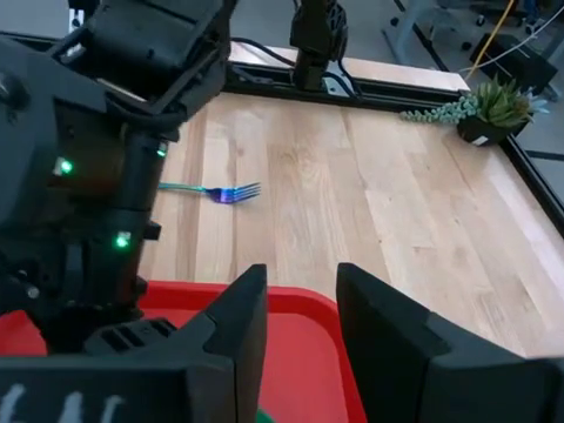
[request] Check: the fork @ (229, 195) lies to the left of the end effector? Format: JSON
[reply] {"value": true}
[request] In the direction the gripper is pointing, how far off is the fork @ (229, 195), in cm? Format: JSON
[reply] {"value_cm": 37.7}
